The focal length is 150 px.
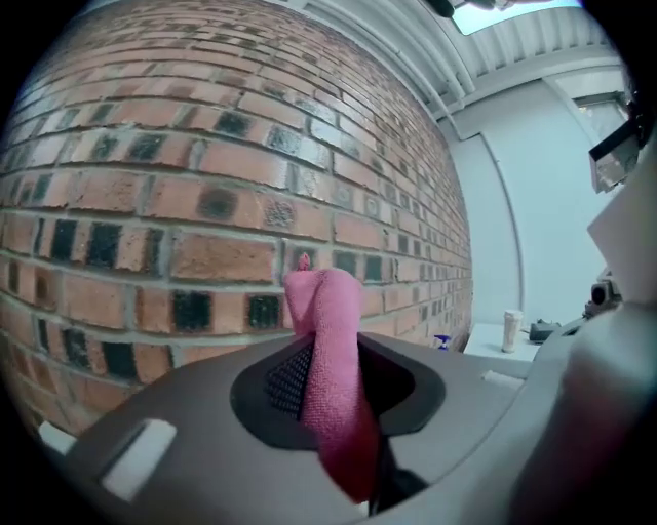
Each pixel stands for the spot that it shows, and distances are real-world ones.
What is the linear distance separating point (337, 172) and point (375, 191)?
9.8 cm

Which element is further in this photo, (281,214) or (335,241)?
(335,241)

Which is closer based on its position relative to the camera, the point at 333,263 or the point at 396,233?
the point at 333,263

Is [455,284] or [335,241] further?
[455,284]

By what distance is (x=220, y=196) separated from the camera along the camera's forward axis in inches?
5.77

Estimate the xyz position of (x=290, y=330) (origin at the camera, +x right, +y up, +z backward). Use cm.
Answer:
(-5.1, -9.0, -18.4)

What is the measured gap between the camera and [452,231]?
63.4cm

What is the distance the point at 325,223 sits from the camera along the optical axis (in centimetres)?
22.5

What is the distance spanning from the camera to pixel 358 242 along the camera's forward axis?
0.261 meters

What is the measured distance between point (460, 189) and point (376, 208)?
4.215 ft

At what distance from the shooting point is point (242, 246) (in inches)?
6.31

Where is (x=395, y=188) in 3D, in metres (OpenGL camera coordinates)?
(0.164, 0.180, -0.350)

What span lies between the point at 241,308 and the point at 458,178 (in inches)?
65.17

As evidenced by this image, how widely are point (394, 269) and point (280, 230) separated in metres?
0.245

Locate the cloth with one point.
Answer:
[333,391]

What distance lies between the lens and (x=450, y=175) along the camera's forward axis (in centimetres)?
79.9

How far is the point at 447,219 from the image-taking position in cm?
59.4

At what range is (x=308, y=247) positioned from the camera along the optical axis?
8.15 inches
